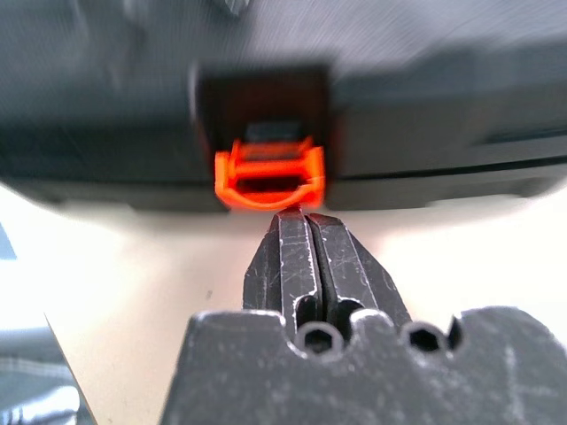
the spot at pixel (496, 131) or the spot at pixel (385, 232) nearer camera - the spot at pixel (496, 131)
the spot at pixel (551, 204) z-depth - 12.5 cm
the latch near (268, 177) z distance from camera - 9.2 cm
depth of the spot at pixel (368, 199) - 11.7 cm
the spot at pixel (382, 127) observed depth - 8.7 cm
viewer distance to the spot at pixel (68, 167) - 10.8 cm
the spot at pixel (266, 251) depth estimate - 7.7 cm
